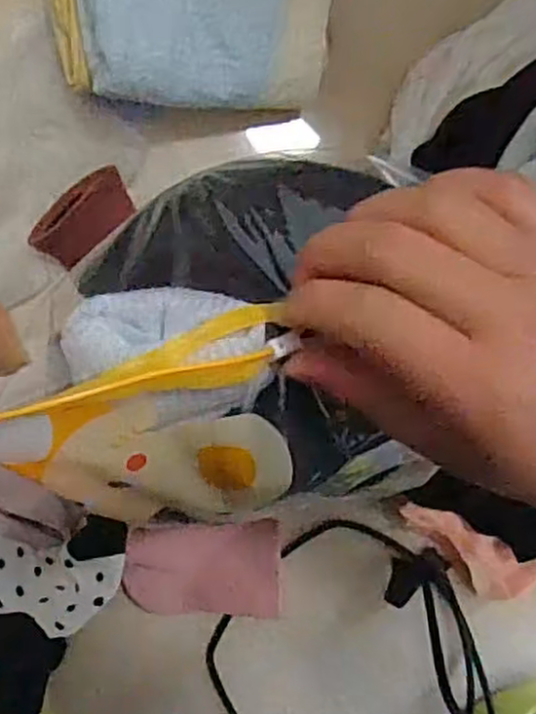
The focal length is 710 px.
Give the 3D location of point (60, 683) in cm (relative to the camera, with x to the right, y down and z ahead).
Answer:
(-14.6, 23.2, 47.3)

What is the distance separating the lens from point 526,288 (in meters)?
0.20

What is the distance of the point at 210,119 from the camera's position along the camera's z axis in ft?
1.54

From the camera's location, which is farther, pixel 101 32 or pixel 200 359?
pixel 101 32

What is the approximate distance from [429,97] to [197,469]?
0.923 ft

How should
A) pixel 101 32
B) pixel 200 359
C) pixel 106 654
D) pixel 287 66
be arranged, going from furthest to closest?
pixel 106 654 > pixel 287 66 > pixel 101 32 > pixel 200 359

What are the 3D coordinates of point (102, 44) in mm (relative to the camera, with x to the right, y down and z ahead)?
(-92, -171, 395)

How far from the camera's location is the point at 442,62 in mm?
437

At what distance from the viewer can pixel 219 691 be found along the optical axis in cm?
49.7

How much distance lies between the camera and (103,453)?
236mm

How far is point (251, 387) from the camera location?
24.7 cm

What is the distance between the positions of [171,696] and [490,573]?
0.24 meters

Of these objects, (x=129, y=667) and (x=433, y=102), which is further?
(x=129, y=667)

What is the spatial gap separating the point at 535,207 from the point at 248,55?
266mm

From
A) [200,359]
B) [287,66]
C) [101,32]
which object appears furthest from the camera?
[287,66]

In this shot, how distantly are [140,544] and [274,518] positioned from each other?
92mm

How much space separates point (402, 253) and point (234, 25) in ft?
0.91

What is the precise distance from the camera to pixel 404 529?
49.5 cm

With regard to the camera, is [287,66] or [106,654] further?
[106,654]

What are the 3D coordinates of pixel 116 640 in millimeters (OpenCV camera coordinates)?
(-109, 206, 493)

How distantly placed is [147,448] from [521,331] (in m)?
0.12

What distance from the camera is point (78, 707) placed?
47.4cm

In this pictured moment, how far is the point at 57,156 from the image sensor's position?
451mm
